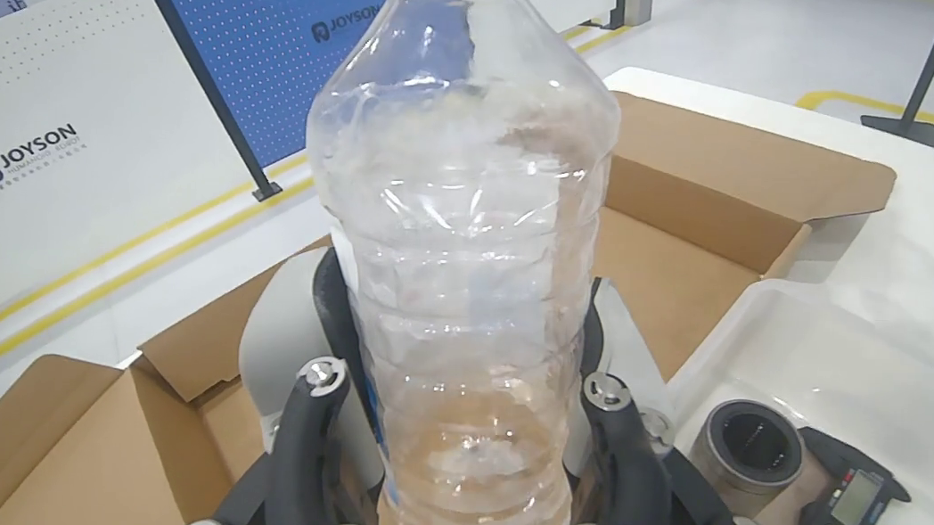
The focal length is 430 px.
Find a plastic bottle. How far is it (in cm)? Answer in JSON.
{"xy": [462, 137], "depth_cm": 7.7}
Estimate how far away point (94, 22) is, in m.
1.525
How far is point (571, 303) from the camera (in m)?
0.100
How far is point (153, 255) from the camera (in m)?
1.998
